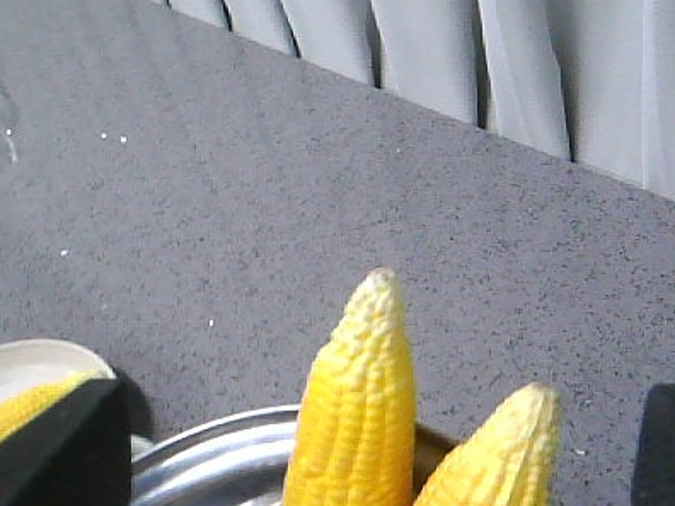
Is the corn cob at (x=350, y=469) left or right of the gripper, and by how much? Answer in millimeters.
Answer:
Left by 12 mm.
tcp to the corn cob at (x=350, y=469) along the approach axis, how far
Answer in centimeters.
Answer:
13.2 cm.
